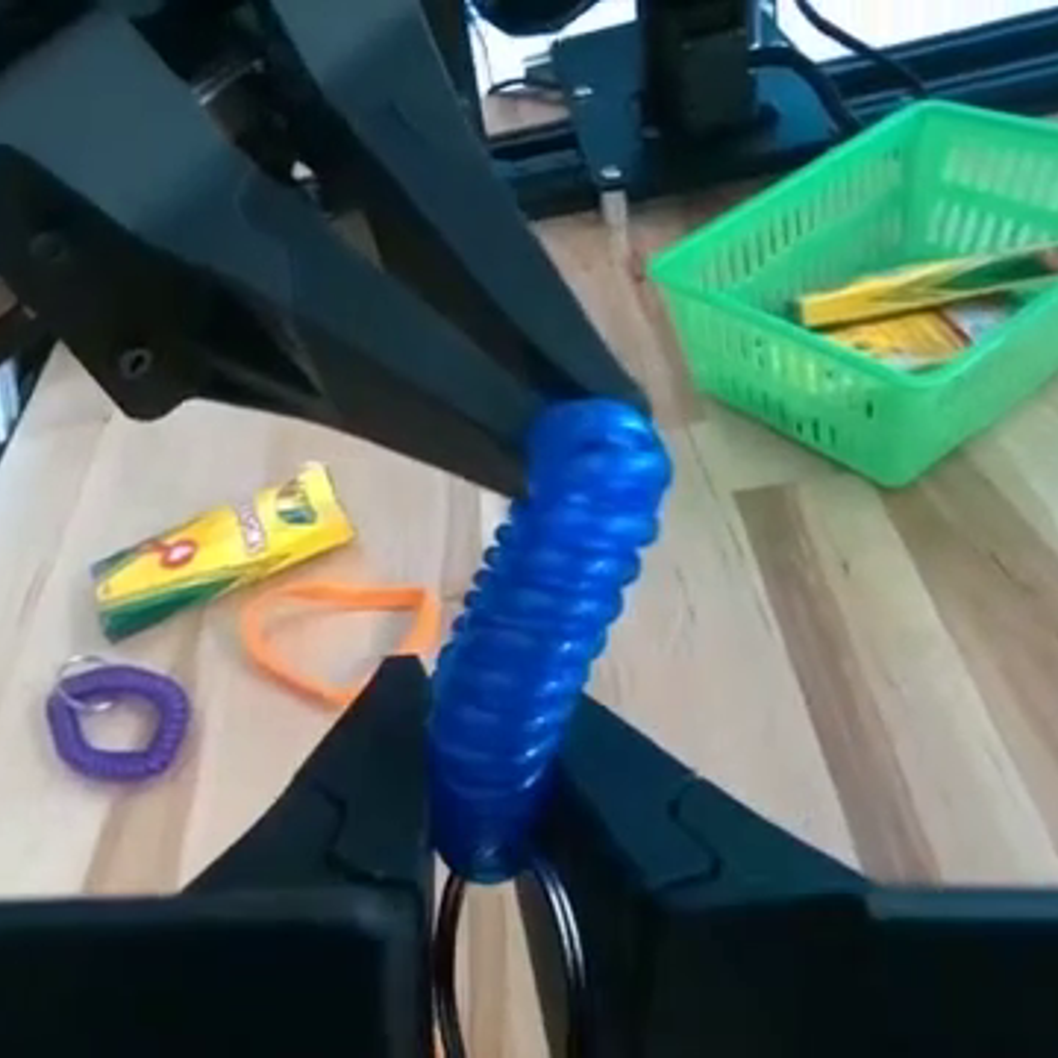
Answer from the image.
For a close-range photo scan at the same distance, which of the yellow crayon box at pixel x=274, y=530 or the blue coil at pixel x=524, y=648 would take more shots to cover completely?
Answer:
the yellow crayon box
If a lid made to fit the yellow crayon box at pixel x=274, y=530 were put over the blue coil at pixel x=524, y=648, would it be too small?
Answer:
no
